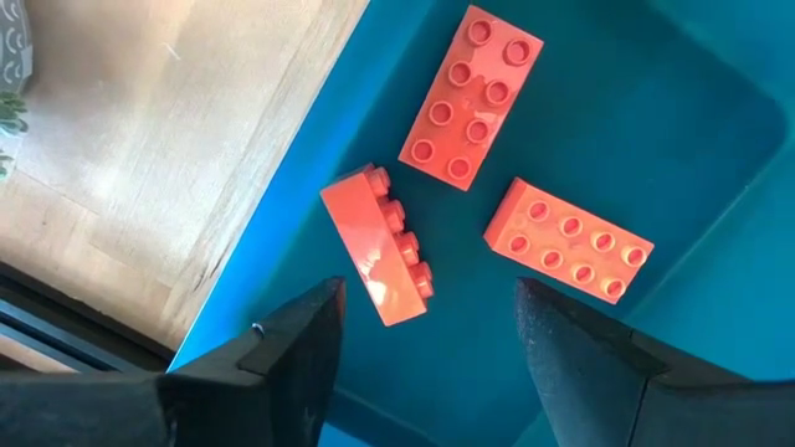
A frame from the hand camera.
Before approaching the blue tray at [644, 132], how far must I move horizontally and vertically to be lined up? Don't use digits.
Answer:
right: four inches, then up: one inch
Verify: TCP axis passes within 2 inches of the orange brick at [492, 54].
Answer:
no
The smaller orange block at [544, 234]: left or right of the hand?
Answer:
right
